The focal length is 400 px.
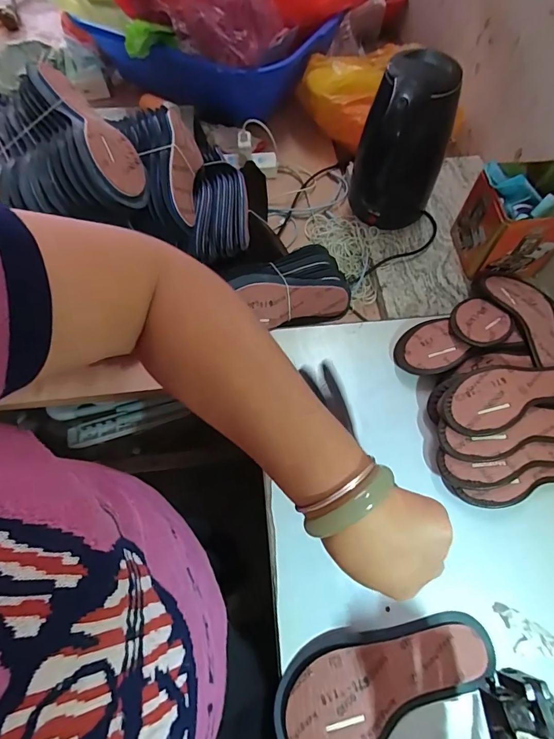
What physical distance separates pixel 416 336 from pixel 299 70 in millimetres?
660

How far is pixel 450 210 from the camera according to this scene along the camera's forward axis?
823mm

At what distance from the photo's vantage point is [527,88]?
751 millimetres

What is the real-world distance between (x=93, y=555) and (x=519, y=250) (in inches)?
29.63

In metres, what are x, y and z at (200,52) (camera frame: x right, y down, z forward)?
(-0.161, -0.668, 0.850)

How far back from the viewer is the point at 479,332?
608mm

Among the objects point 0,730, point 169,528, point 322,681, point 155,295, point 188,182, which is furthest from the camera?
point 188,182

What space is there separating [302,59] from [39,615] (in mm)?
1037

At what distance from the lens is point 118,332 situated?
26.6cm

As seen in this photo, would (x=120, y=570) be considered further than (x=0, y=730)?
Yes

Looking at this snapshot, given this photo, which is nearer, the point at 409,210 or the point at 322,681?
the point at 322,681

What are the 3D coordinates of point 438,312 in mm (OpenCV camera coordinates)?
(286, -101, 712)

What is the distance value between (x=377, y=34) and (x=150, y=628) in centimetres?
157.5

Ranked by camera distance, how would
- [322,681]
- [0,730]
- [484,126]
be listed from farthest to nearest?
[484,126] > [322,681] > [0,730]

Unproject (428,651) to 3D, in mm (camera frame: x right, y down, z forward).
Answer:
(176, 329, 470)

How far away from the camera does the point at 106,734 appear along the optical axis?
0.197 metres

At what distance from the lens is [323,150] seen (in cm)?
98.5

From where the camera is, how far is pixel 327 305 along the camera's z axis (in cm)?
72.3

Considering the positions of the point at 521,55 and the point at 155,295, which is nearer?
the point at 155,295

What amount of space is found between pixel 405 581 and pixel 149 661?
17.7 cm

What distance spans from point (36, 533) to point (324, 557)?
0.429 meters

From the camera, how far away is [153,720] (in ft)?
0.761

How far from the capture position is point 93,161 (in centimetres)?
50.1
